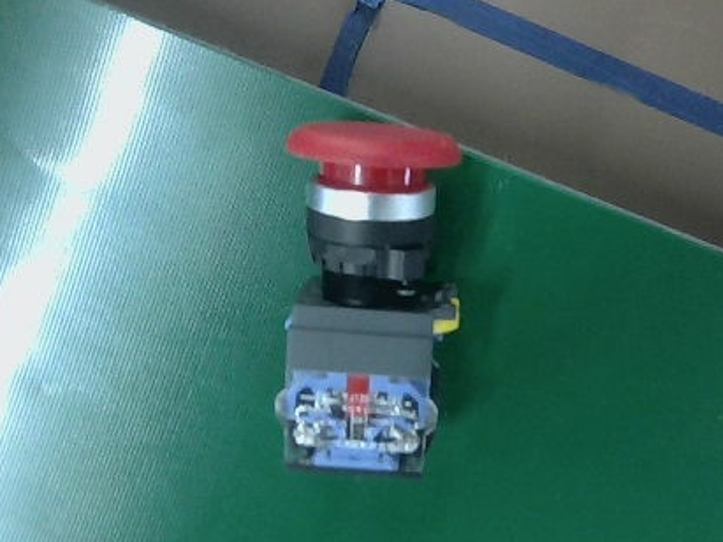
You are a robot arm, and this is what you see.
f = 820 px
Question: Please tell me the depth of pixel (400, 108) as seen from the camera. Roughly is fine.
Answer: 27 cm

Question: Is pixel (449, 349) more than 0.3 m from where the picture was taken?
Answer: No

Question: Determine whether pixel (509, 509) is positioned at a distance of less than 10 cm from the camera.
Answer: No

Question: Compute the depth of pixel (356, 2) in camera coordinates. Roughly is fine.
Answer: 27 cm

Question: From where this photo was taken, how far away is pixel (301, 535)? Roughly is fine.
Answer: 22 cm

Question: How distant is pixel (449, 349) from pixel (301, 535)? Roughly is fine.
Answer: 6 cm

